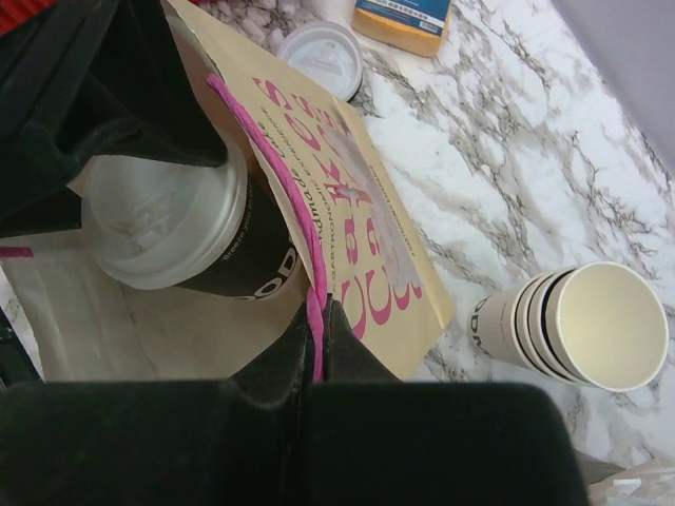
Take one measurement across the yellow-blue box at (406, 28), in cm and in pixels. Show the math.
True size ≈ 10.2 cm
Opposite edges: (355, 28), (446, 28)
Size in the image = 446 - 355 = 91 px
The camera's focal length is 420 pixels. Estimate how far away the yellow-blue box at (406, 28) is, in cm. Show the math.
Depth = focal length * true size / size in the image = 420 * 10.2 / 91 = 47.1 cm
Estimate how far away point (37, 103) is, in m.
0.074
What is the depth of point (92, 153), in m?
0.089
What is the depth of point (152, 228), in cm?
18.4
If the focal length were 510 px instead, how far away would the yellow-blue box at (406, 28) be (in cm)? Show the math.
Depth = focal length * true size / size in the image = 510 * 10.2 / 91 = 57.2 cm
